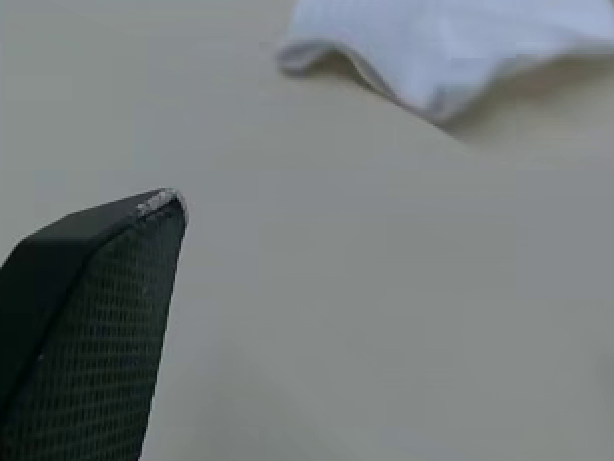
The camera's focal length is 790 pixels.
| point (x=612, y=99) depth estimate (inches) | 8.2 |
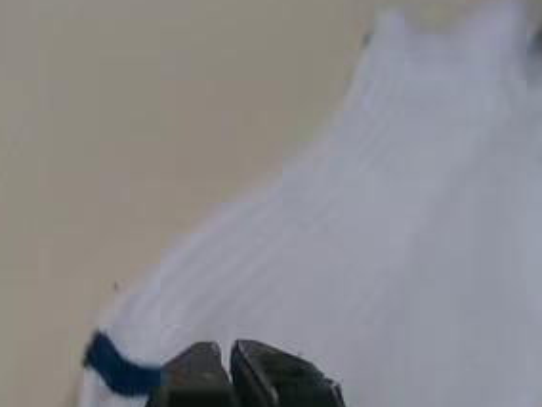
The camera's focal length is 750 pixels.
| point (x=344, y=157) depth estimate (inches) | 8.0 |
